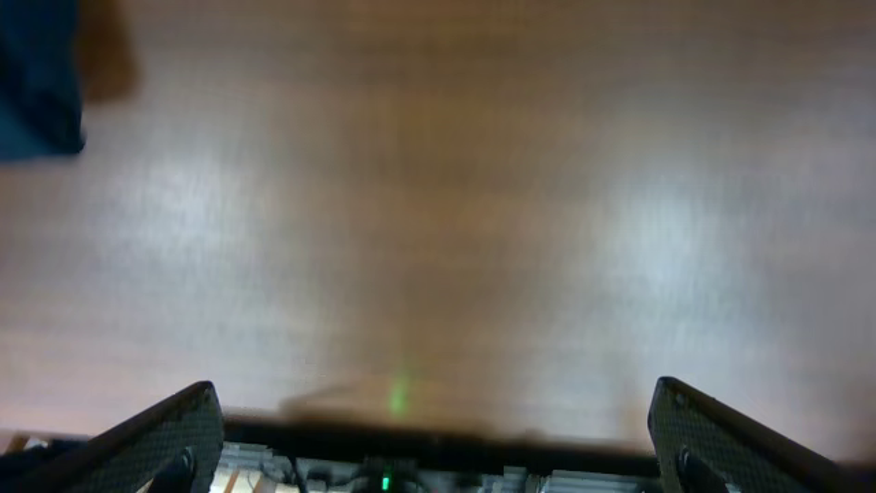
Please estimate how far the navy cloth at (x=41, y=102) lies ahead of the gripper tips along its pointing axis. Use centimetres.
approx. 10.4 centimetres
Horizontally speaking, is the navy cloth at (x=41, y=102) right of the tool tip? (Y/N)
N
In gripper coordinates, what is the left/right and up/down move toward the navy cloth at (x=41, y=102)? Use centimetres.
15.2 centimetres to the left, then 4.8 centimetres up
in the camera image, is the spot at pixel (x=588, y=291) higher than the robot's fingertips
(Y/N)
Y
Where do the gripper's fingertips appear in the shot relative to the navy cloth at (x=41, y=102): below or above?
below
